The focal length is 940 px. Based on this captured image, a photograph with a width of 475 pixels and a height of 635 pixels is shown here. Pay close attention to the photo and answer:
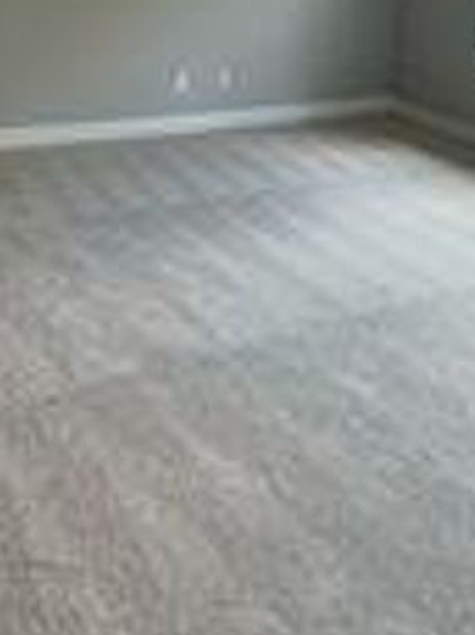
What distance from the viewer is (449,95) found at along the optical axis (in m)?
6.06

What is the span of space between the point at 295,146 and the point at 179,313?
98.4 inches

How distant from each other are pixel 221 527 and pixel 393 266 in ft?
6.34

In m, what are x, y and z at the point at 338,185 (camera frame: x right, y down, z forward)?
(0.55, -0.73, 5.12)

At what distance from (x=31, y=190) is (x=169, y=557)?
3.10m

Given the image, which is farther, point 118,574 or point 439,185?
point 439,185

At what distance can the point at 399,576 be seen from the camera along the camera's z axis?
2292mm

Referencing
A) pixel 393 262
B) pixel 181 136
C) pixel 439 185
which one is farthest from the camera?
pixel 181 136

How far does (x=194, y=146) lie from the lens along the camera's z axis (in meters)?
5.83

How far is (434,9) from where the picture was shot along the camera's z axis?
19.9ft

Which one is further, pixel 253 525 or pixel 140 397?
pixel 140 397

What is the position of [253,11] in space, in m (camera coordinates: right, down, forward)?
(0.11, -1.99, 6.01)

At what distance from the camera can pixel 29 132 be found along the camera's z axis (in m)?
5.78

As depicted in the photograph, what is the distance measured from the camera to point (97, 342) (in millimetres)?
3435

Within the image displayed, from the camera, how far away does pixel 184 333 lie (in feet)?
11.5

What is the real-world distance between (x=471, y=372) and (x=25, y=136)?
3.57 metres

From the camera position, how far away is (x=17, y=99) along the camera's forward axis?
566cm

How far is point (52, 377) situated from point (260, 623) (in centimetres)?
134

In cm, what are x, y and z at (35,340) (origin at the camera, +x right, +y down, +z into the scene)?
(-73, 8, 345)

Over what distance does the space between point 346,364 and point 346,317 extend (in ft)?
1.27

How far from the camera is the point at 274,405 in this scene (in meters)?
3.03

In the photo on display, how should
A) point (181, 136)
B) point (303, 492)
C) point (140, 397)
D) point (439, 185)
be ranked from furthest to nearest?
1. point (181, 136)
2. point (439, 185)
3. point (140, 397)
4. point (303, 492)
